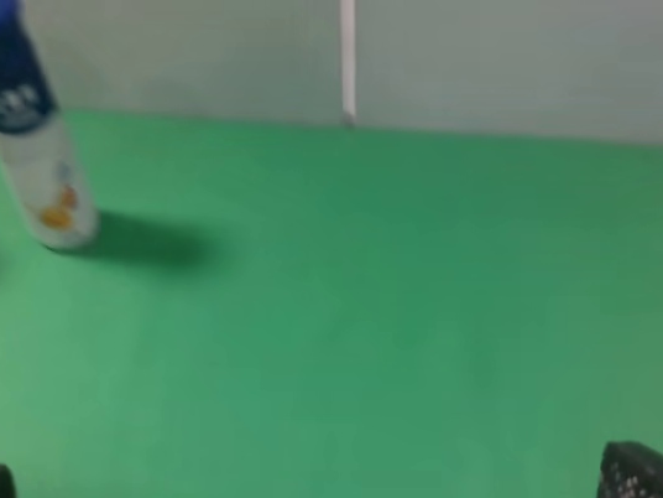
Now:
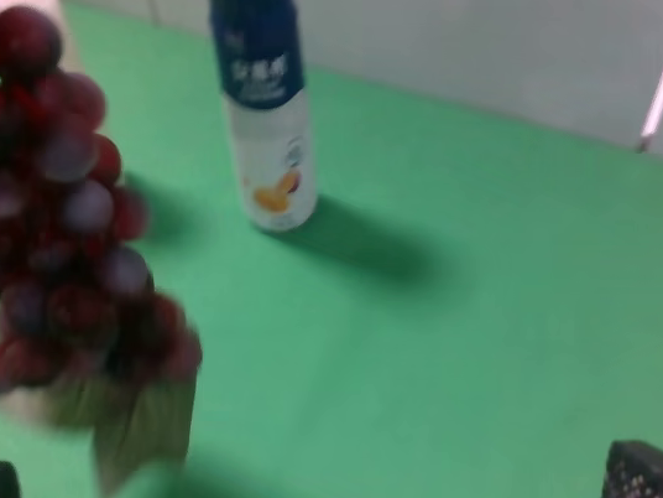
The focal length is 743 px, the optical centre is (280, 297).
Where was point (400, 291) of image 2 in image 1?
[185, 272]
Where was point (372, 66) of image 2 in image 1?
[125, 99]
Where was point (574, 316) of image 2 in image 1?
[326, 259]
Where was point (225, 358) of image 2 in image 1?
[41, 360]
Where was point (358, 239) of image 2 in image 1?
[141, 239]
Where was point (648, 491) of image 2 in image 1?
on the gripper
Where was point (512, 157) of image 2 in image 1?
[257, 152]
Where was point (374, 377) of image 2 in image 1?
[176, 342]
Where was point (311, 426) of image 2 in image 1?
[129, 393]
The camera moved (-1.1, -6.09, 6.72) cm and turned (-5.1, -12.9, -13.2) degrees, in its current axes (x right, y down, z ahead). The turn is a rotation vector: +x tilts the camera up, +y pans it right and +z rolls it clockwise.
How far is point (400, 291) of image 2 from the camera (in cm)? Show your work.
Match in image 1: (185, 272)
Lens distortion: small
Corrected for the turn = (185, 272) rotated by (5.1, 12.9, 13.2) degrees = (368, 204)
Shift in y = 204 - 291 = -87 px
Pixels from centre = 204 - 297 = -93 px
Depth = (focal length * move down - pixels from centre * move ahead) / shift = (743 * (-6.09) - (-93) * 6.72) / (-87) = (-4524.87 - (-624.96)) / (-87) = -3899.91 / (-87) = 44.8 cm
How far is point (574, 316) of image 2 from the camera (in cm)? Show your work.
Match in image 1: (326, 259)
Lens distortion: small
Corrected for the turn = (326, 259) rotated by (5.1, 12.9, 13.2) degrees = (515, 222)
Shift in y = 222 - 316 = -94 px
Pixels from centre = 222 - 297 = -75 px
Depth = (focal length * move down - pixels from centre * move ahead) / shift = (743 * (-6.09) - (-75) * 6.72) / (-94) = (-4524.87 - (-504)) / (-94) = -4020.87 / (-94) = 42.8 cm
